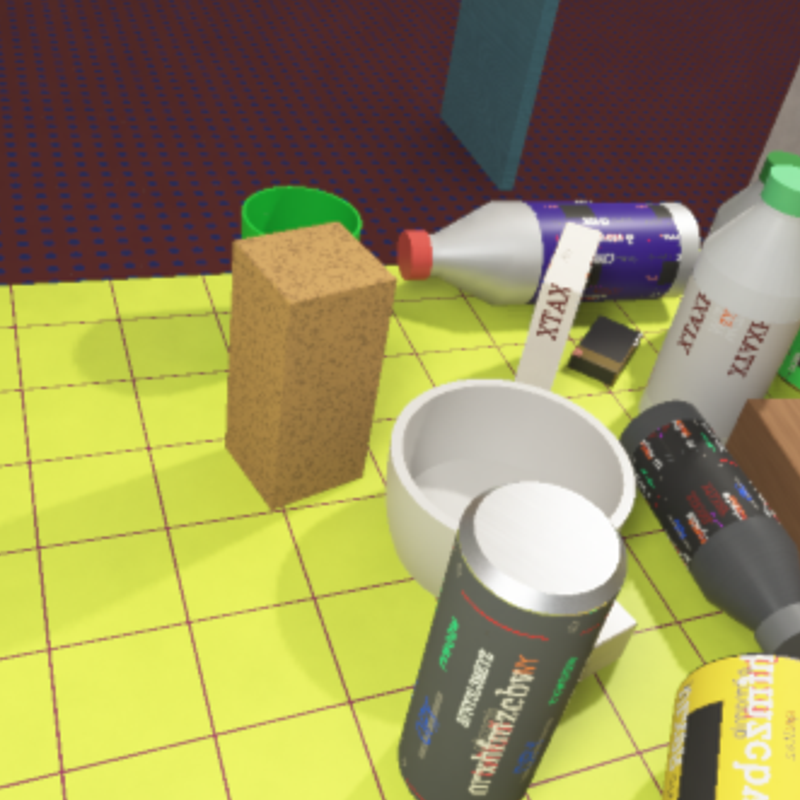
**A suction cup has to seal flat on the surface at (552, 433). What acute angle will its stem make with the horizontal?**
around 4°

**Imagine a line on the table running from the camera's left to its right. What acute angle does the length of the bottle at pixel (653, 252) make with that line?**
around 16°

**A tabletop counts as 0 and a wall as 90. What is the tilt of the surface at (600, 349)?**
around 1°

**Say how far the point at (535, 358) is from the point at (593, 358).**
around 8.3 centimetres

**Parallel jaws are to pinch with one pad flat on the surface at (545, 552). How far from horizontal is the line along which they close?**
around 90°

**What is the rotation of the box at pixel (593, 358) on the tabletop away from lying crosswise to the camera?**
around 61°

